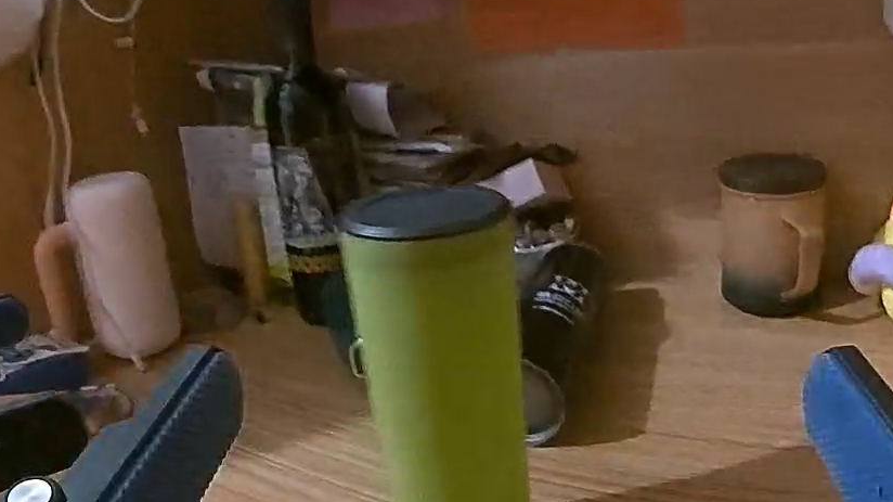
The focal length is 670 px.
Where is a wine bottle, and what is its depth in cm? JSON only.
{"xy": [312, 133], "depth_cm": 53.0}
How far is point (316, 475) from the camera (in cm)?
35.5
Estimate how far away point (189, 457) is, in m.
0.09
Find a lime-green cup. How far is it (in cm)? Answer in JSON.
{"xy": [426, 256], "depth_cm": 22.1}
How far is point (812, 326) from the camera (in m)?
0.48
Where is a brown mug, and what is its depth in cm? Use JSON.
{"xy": [769, 196], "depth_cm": 48.1}
